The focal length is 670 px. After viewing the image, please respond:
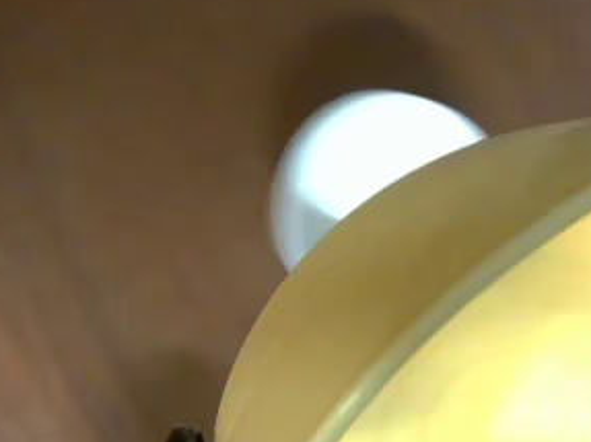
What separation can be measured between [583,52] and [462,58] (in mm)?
88

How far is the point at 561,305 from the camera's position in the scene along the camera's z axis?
119 mm

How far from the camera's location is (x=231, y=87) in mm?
360

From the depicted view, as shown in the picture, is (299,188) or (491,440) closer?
(491,440)

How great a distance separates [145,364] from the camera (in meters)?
0.338

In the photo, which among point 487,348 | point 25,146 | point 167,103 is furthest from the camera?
point 167,103

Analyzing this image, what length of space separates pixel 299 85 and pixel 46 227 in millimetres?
157

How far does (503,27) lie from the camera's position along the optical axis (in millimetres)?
422

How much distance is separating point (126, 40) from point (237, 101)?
0.067 m

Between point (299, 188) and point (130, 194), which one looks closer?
point (130, 194)

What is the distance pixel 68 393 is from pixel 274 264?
0.126 metres

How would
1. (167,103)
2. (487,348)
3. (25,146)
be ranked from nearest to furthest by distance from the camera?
(487,348), (25,146), (167,103)

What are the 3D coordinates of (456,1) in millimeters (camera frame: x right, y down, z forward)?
(94, -131, 411)

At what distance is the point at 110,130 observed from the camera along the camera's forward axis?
336 mm

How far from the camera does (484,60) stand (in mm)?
417

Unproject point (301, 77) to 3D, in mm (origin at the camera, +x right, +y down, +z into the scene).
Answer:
(2, -80, 374)

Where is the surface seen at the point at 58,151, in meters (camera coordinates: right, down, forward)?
(-0.120, -0.035, 0.327)

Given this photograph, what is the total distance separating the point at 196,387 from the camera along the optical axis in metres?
0.347

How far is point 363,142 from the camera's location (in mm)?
381

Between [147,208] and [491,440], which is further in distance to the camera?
[147,208]

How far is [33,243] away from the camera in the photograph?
0.321 metres

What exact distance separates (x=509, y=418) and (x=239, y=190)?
0.820ft

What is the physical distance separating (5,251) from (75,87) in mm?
90
